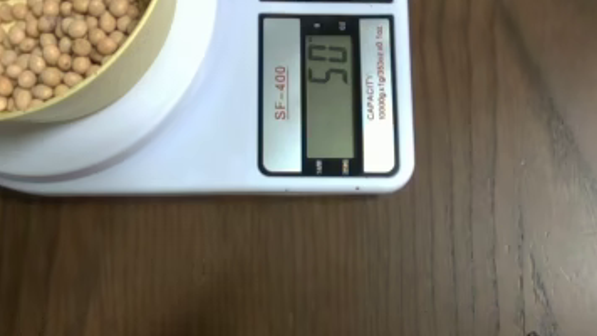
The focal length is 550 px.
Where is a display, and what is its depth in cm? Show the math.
Pixel: (331, 74)
Endpoints: (328, 35), (331, 158)
Apparent span = sqrt((331 - 328)^2 + (158 - 35)^2) = 123 px
Actual span: about 5.1 cm
Depth = focal length * actual span / apparent span = 550 * 5.1 / 123 = 22.8 cm
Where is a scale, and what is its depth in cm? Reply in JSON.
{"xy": [264, 110], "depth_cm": 21.6}
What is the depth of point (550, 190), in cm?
21.6
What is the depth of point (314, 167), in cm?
21.0
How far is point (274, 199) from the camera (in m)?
0.227
